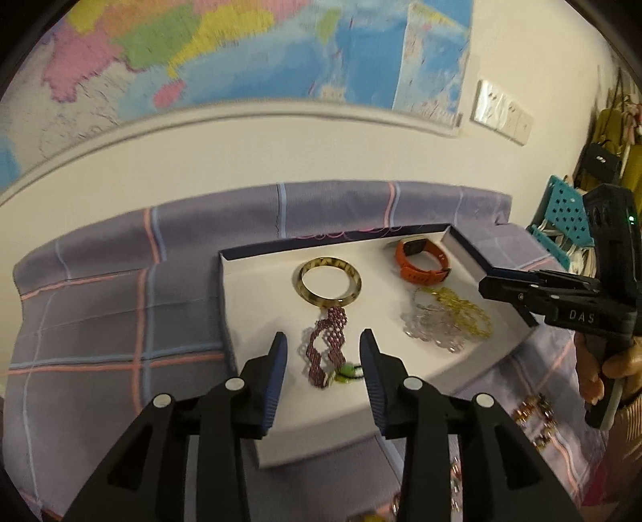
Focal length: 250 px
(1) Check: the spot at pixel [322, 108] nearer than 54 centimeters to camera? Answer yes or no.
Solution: Yes.
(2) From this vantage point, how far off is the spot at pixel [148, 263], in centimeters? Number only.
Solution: 26.2
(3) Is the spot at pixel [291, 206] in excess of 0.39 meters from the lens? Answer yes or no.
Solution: No.
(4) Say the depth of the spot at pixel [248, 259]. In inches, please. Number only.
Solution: 9.3
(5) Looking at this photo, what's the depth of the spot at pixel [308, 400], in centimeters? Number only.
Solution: 16.1
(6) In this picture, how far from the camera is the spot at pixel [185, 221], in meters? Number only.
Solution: 0.260
